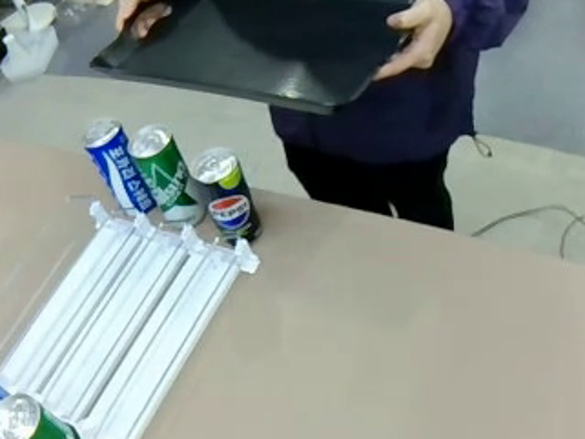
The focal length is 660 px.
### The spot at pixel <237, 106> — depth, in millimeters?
2352 mm.

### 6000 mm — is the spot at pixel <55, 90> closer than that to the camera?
Yes

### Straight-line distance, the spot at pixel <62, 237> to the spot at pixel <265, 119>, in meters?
Best guess: 1.481 m.

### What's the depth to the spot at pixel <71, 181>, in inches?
Maybe 36.5 in.

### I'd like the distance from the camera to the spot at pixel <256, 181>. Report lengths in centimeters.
It's about 207.8 cm away.

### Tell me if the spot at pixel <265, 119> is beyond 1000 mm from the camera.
Yes

